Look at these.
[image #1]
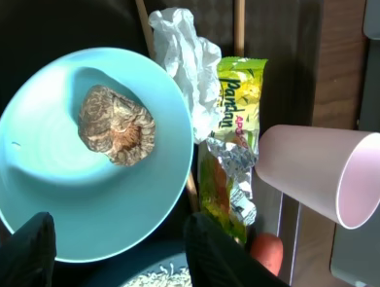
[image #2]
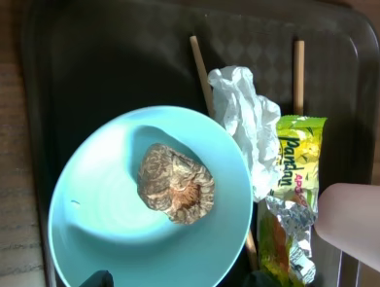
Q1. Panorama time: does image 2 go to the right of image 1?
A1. no

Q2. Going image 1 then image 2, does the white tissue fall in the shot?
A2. yes

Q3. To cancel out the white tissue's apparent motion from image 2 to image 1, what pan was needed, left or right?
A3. left

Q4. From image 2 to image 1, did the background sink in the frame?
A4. no

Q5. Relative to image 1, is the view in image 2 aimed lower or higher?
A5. higher

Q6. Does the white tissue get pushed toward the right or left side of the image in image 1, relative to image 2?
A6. left

